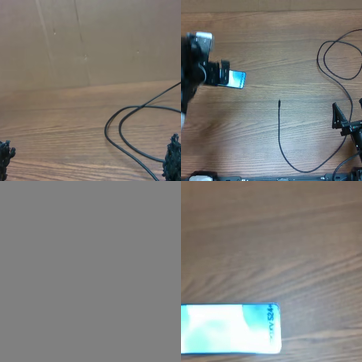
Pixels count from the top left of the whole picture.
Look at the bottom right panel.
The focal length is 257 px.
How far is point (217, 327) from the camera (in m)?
0.383
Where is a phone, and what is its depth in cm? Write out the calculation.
Position in the image: (228, 330)
Endpoints: (226, 303), (227, 353)
Apparent size = √((227 - 226)² + (353 - 303)²) = 50 px
Actual size ≈ 7.4 cm
Depth = focal length · actual size / apparent size = 257 · 7.4 / 50 = 38.0 cm
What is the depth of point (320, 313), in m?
0.402
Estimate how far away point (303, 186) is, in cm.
47.2
